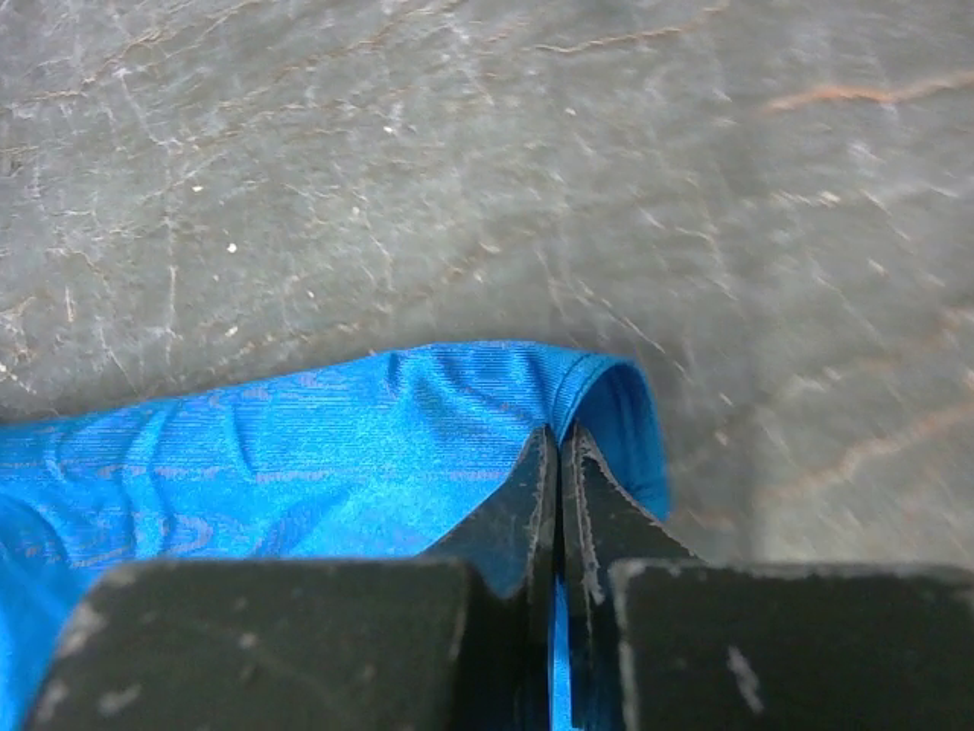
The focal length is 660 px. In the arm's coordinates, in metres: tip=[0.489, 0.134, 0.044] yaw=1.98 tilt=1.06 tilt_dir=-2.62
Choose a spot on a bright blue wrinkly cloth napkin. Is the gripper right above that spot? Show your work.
Bright blue wrinkly cloth napkin: at (337, 460)
Going straight down, the gripper lands at: (586, 447)
Offset right in the picture: about -0.069 m
Offset up in the picture: about -0.004 m
Picture right, in the arm's axes = (cos(yaw), sin(yaw)) = (cos(1.98), sin(1.98)) = (-0.398, 0.917)
Picture up, in the arm's axes = (-sin(yaw), cos(yaw)) = (-0.917, -0.398)
Move = offset right * picture right + offset up * picture up = -0.069 * (-0.398, 0.917) + (-0.004) * (-0.917, -0.398) = (0.031, -0.062) m
Goal = tip + move = (0.489, 0.134) + (0.031, -0.062) = (0.520, 0.072) m
Length of the move = sqrt(0.031^2 + (-0.062)^2) = 0.069 m
Lined up (within 0.02 m)? 0.069 >= 0.02, so no
